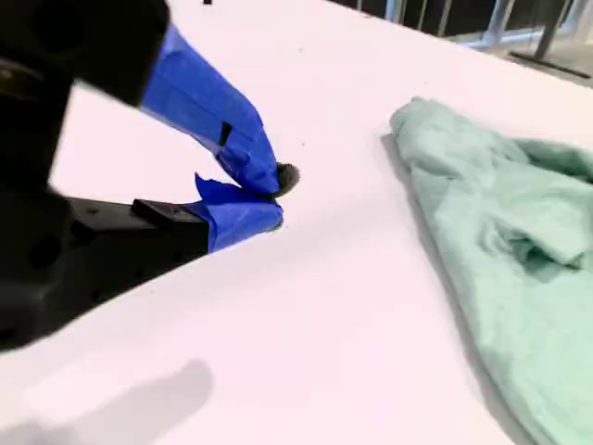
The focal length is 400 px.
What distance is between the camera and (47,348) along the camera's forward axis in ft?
0.525

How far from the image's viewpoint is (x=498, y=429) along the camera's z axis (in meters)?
0.141
